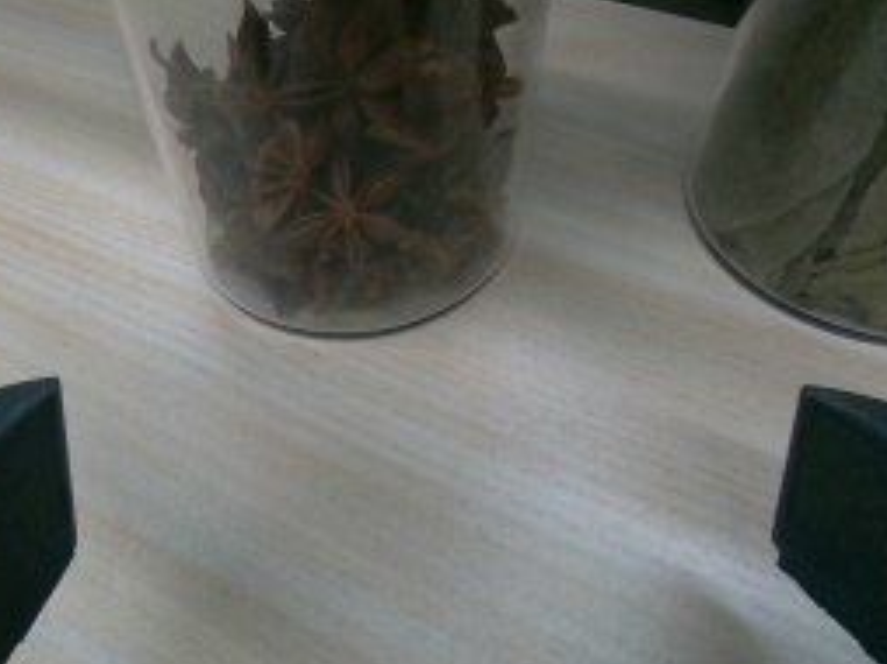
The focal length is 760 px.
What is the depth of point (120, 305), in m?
0.144
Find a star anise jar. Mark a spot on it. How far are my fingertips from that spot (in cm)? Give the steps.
Where the fingertips would meet: pixel (415, 400), depth ≈ 11.2 cm
Star anise jar: pixel (361, 127), depth ≈ 10.4 cm
Forward = object depth − fingertip depth = 10.4 − 11.2 = -0.8 cm
Right of the fingertips ≈ -0.8 cm
Down from the fingertips ≈ -3.8 cm
Total distance = √(forward² + right² + down²) = √((-0.8)² + (-0.8)² + (-3.8)²) = 4.0 cm
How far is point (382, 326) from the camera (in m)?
0.134
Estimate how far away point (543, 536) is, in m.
0.113
